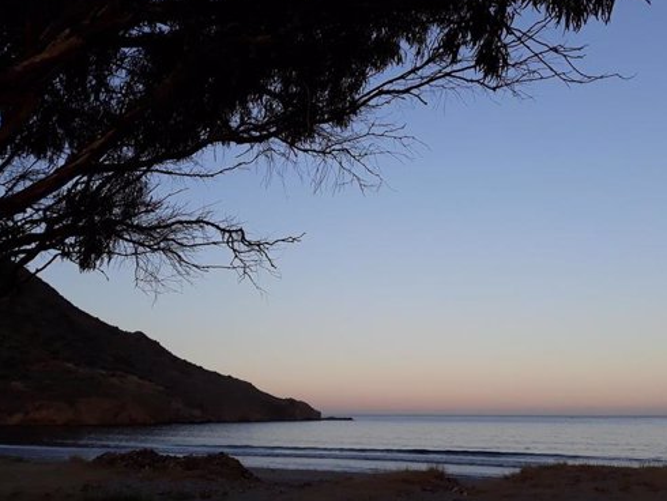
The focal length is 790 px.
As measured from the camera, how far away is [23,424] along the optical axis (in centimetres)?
7076

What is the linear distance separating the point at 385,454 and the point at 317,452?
410 centimetres

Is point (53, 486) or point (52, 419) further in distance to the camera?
point (52, 419)

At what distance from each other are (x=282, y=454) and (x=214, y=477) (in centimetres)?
2462

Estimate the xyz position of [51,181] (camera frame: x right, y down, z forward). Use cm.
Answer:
(-235, -57, 671)

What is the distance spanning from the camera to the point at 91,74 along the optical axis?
8377mm

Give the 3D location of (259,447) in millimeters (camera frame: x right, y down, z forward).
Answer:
(-4655, 12375, 49778)

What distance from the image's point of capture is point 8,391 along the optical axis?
7566cm

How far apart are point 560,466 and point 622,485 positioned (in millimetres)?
3641

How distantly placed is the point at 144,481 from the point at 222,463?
3.08 m

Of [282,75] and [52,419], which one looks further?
[52,419]

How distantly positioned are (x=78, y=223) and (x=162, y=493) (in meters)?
8.16

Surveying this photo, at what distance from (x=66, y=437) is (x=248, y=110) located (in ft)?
169

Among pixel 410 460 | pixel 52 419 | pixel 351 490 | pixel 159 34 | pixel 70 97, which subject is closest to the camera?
pixel 159 34

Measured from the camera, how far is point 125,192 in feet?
31.9

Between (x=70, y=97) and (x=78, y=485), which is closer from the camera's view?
(x=70, y=97)

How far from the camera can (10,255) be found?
9213 mm

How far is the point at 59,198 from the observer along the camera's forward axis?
374 inches

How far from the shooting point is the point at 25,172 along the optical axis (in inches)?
374

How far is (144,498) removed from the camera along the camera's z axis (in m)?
13.7

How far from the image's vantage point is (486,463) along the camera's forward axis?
116 ft

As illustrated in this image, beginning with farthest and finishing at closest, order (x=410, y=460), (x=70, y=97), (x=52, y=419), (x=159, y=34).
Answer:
(x=52, y=419), (x=410, y=460), (x=70, y=97), (x=159, y=34)

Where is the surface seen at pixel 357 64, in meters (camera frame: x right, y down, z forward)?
(0.22, -1.67, 7.16)
